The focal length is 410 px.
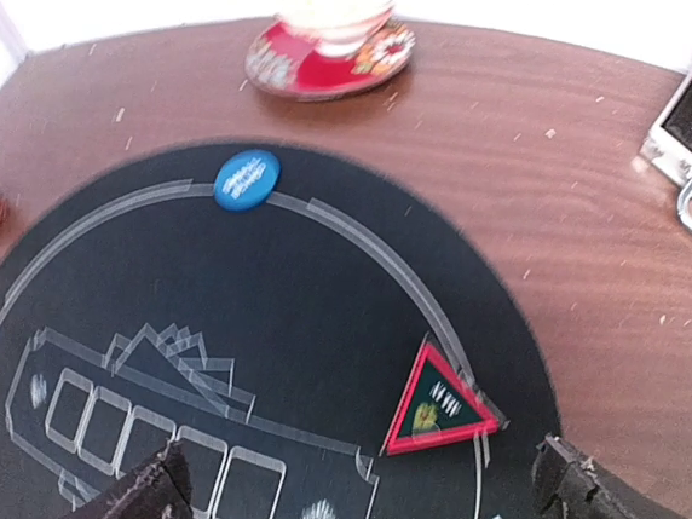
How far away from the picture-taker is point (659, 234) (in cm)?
24.8

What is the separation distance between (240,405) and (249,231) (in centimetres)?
11.7

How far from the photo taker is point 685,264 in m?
0.234

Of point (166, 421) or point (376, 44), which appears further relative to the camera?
point (376, 44)

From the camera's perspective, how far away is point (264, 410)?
221mm

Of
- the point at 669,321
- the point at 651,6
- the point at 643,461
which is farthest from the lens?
the point at 651,6

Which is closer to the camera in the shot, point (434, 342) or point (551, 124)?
point (434, 342)

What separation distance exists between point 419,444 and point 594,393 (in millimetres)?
111

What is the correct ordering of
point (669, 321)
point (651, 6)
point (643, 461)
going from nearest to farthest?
point (643, 461) < point (669, 321) < point (651, 6)

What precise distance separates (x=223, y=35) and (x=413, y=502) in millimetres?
481

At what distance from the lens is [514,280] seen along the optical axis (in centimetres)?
24.5

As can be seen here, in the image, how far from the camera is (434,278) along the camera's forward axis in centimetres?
24.8

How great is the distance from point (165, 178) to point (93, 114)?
0.569ft

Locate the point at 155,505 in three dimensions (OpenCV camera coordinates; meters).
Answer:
(-0.043, 0.055, 0.075)

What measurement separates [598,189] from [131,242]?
1.178 ft

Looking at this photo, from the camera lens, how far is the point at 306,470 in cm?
20.3

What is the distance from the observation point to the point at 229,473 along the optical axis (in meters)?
0.205

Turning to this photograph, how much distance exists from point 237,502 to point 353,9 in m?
0.362

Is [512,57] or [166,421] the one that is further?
[512,57]

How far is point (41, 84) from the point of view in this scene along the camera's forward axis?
43.8 cm

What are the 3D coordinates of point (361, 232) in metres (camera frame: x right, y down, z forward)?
(0.010, -0.017, 0.268)

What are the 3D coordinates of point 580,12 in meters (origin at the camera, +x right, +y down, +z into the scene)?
(0.258, -0.273, 0.346)

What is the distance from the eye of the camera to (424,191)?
28.2 centimetres
